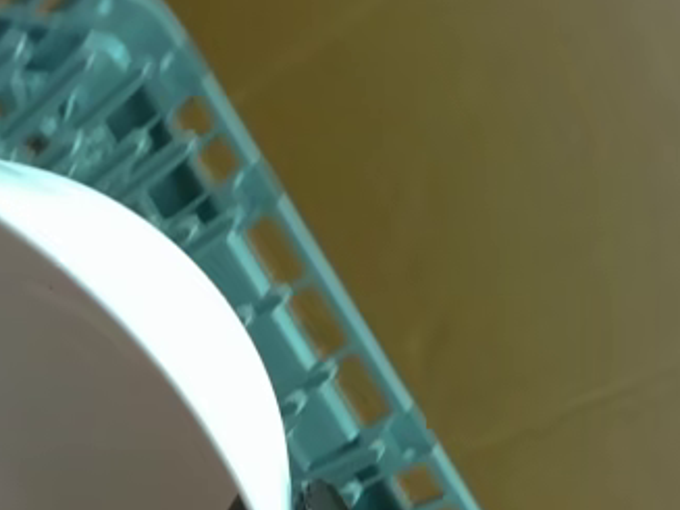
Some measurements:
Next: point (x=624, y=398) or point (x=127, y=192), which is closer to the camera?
point (x=127, y=192)
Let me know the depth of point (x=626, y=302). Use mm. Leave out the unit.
530
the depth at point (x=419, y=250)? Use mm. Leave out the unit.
567
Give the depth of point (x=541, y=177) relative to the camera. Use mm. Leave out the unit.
534
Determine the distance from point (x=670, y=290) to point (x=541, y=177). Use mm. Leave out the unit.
126
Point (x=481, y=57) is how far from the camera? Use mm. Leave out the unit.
534
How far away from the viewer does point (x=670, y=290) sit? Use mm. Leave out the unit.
521
